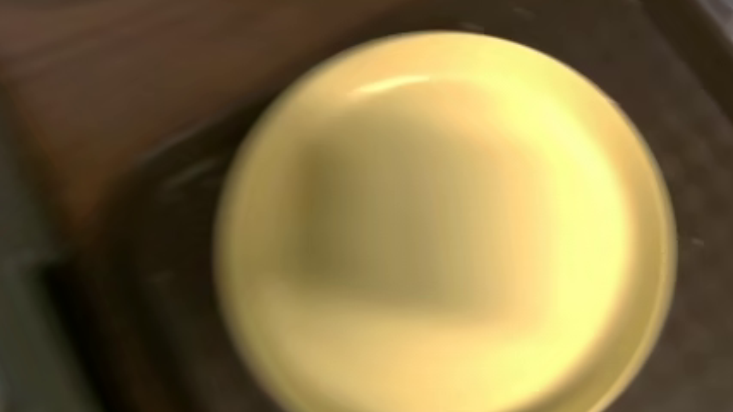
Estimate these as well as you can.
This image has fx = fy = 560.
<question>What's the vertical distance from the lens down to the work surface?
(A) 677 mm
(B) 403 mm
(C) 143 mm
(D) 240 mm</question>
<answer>D</answer>
